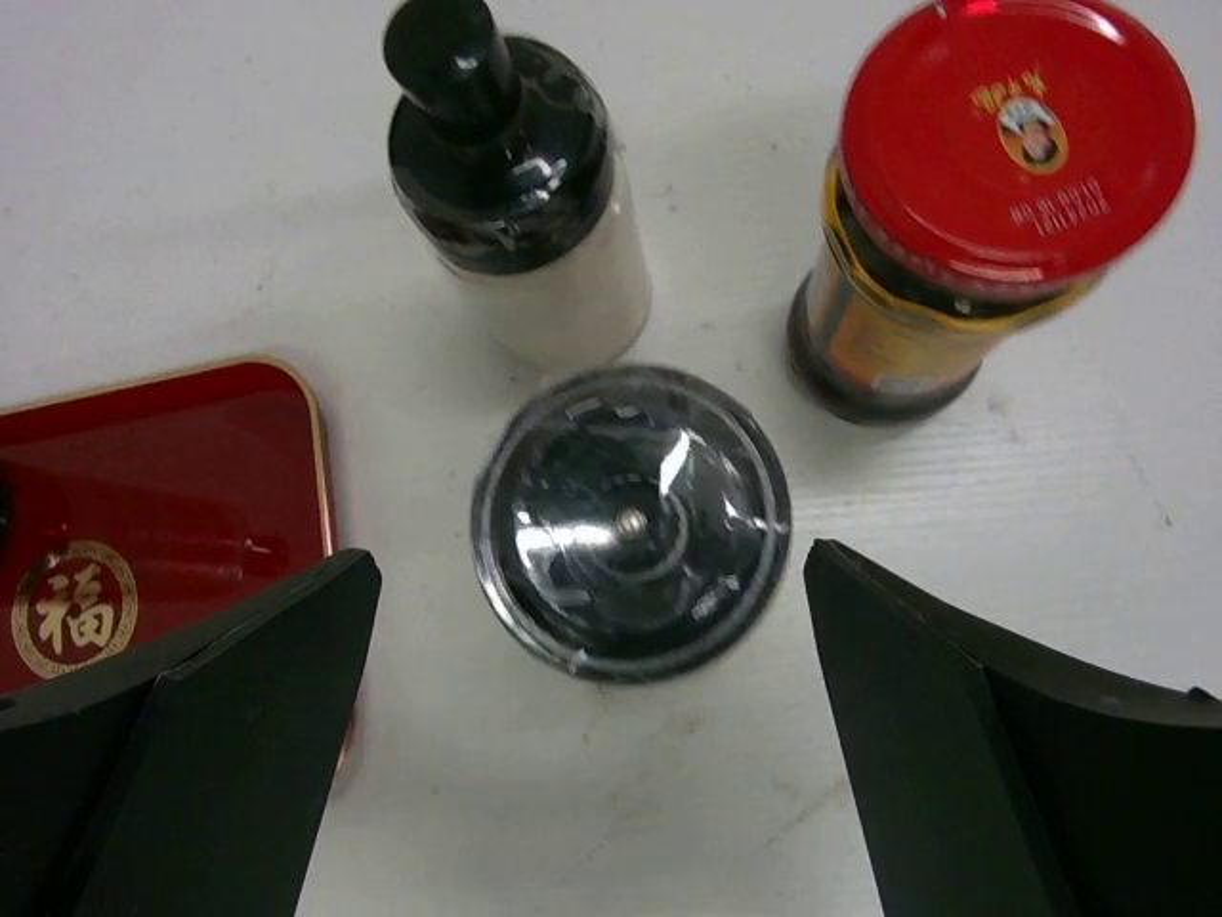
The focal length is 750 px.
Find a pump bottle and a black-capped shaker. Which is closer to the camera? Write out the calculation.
Pump bottle: at (508, 174), depth ≈ 18.0 cm
Black-capped shaker: at (629, 497), depth ≈ 14.7 cm
Comparison: 14.7 < 18.0
Answer: black-capped shaker
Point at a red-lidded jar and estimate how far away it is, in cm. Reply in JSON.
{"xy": [991, 174], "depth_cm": 14.5}
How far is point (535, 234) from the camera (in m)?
0.188
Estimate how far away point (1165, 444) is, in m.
0.259
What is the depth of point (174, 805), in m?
0.081
